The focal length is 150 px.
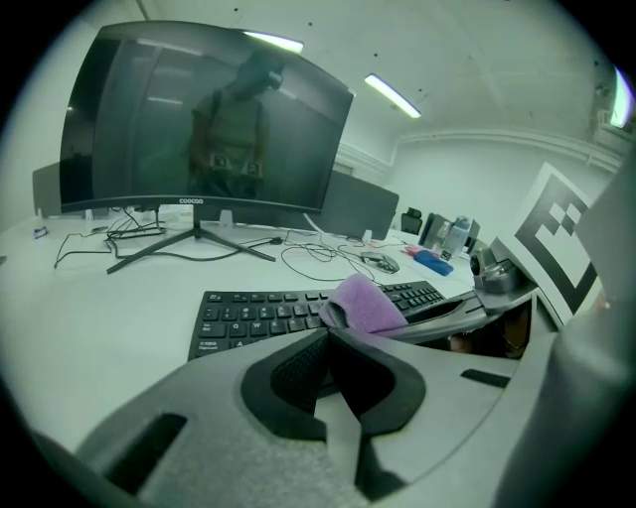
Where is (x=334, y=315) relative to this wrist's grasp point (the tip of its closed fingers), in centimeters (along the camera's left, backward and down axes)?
(-0.1, -1.9, 0.2)

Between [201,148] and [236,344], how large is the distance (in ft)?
1.02

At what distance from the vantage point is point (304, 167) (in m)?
0.32

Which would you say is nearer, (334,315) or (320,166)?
(334,315)

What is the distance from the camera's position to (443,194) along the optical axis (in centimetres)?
240.1

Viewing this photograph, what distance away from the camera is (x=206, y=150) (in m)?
0.20

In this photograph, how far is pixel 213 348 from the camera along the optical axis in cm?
9.8

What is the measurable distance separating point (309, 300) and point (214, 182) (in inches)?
10.77

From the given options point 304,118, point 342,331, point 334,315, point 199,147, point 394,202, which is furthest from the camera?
point 394,202

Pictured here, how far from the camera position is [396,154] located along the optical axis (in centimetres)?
319.9

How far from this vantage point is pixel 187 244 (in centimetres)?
27.1

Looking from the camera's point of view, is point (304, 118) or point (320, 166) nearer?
point (304, 118)

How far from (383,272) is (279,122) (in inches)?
17.14

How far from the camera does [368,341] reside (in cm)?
8.2

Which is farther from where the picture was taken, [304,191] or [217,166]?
[304,191]

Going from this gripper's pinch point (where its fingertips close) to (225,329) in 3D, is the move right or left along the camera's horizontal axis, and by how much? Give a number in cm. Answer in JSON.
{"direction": "left", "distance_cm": 10.0}

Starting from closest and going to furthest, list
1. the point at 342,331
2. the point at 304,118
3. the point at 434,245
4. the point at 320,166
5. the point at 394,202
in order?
the point at 342,331 → the point at 304,118 → the point at 320,166 → the point at 394,202 → the point at 434,245

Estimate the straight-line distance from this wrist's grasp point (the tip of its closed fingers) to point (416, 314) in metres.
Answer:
0.09

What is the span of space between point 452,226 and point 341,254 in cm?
56.2

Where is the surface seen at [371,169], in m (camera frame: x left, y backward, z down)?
(-1.205, -3.487, -2.176)

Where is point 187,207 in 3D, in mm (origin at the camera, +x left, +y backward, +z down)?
(561, -479, -188)

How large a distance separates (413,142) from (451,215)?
2007 millimetres

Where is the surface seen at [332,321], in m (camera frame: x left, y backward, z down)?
(-0.008, -0.132, 0.064)

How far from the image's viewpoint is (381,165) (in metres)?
3.27

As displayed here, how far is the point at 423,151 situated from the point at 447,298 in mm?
3827

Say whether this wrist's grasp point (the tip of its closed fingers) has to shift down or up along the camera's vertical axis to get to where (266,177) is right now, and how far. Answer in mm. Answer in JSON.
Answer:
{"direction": "up", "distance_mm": 215}

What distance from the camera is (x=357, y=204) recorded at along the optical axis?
577mm
